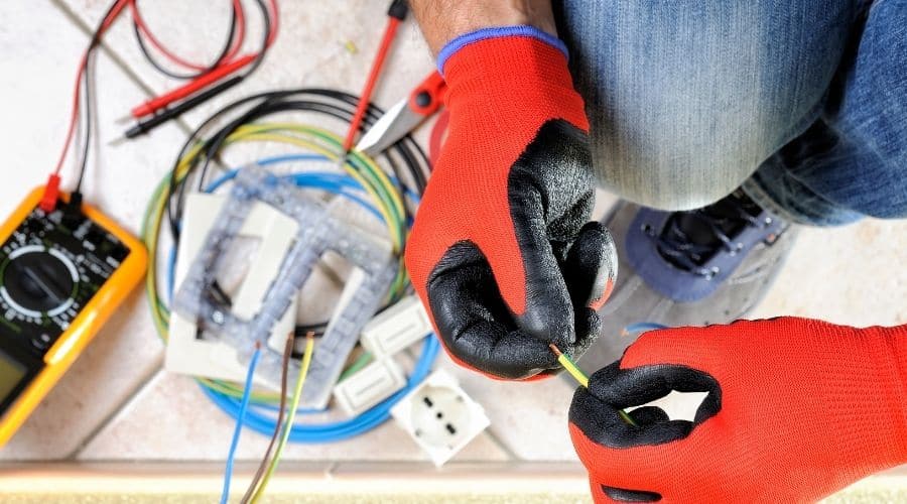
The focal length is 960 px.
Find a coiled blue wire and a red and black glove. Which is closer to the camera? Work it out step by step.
Coiled blue wire: at (336, 426), depth ~ 64.3 cm
Red and black glove: at (512, 211), depth ~ 45.2 cm
Compare the depths: 45.2 < 64.3
Closer: red and black glove
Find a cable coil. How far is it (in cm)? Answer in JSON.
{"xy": [345, 185], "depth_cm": 65.9}
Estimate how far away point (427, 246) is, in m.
0.476
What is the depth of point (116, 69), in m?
0.668
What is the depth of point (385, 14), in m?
0.673
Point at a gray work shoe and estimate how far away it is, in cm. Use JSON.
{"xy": [686, 268], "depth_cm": 65.4}
